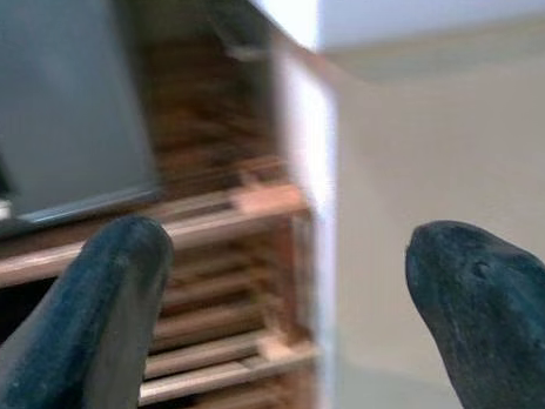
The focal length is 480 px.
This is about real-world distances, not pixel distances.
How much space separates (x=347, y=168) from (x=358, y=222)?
5.1 cm

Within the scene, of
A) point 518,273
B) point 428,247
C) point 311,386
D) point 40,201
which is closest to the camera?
point 518,273

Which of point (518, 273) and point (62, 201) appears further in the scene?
point (62, 201)

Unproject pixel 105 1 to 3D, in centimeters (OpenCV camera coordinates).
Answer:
(-9.8, -11.9, 27.4)

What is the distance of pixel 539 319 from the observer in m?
0.07

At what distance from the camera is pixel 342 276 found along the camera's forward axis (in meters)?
0.39

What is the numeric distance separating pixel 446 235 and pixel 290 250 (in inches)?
11.98

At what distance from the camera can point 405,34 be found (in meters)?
0.26

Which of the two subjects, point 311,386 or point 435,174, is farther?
point 311,386

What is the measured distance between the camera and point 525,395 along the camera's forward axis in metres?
0.07

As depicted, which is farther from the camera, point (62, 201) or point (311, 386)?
point (311, 386)

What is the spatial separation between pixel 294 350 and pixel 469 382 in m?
0.41

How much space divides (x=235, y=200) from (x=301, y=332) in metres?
0.17

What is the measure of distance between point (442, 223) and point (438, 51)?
0.21 m

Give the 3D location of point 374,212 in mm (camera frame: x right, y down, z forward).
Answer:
(73, 5, 346)

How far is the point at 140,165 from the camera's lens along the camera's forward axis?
1.126 ft

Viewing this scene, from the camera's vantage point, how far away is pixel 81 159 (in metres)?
0.32

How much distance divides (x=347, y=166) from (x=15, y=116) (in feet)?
0.70

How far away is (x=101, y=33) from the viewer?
28.5 cm

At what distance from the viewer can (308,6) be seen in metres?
0.23

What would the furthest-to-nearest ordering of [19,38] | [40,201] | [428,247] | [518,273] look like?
[40,201] → [19,38] → [428,247] → [518,273]

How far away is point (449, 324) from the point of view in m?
0.09

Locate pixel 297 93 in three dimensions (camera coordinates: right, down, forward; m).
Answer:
(0.016, -0.070, 0.298)
